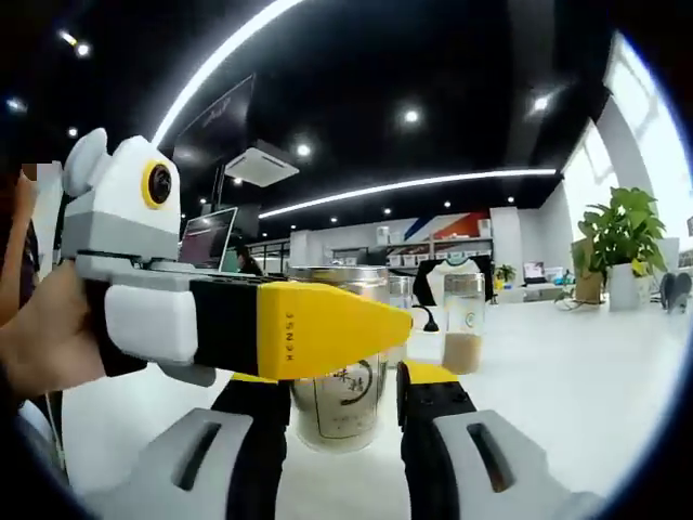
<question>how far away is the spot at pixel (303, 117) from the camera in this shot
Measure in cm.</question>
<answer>Approximately 253 centimeters.</answer>
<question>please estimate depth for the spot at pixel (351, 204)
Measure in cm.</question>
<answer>The spot at pixel (351, 204) sits about 539 centimeters away.</answer>
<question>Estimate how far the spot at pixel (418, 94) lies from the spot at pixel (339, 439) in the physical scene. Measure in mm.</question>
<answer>I get 2921 millimeters.</answer>
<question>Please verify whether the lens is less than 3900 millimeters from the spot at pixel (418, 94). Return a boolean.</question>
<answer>True</answer>
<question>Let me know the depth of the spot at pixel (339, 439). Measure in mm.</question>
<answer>I'd say 81 millimeters.</answer>
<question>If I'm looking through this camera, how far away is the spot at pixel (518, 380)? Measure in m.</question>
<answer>Its depth is about 0.17 meters.</answer>
